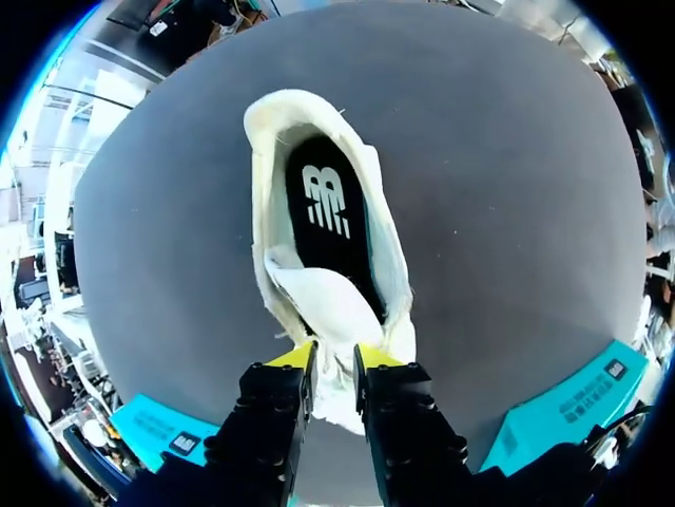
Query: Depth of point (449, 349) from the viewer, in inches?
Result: Approximately 7.9 in.
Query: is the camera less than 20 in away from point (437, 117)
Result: Yes.
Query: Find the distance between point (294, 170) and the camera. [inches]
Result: Approximately 6.3 in.
